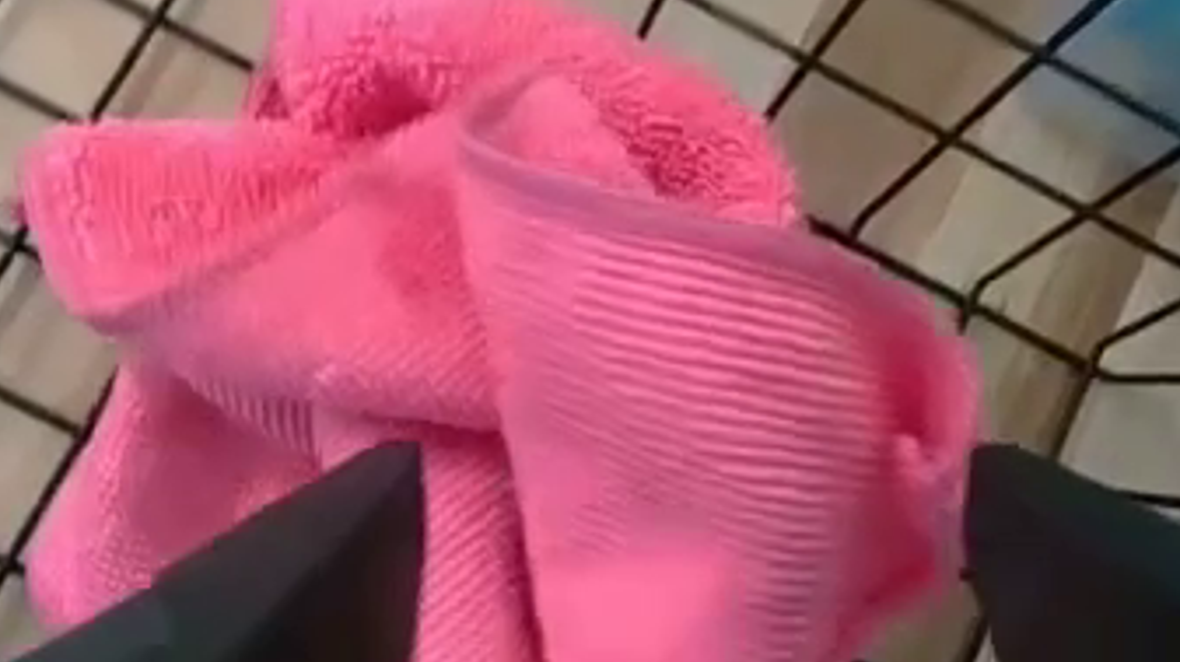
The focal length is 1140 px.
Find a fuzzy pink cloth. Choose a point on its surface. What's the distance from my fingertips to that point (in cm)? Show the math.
Where the fingertips would meet: at (711, 502), depth ≈ 11.0 cm
Fuzzy pink cloth: at (477, 260), depth ≈ 15.4 cm
Forward = object depth - fingertip depth = 15.4 - 11.0 = 4.4 cm
Right of the fingertips ≈ -2.7 cm
Down from the fingertips ≈ -2.5 cm
Total distance = √(forward² + right² + down²) = √(4.4² + (-2.7)² + (-2.5)²) = 5.7 cm
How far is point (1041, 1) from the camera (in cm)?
25.2
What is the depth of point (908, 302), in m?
0.156
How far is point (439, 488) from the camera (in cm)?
16.1
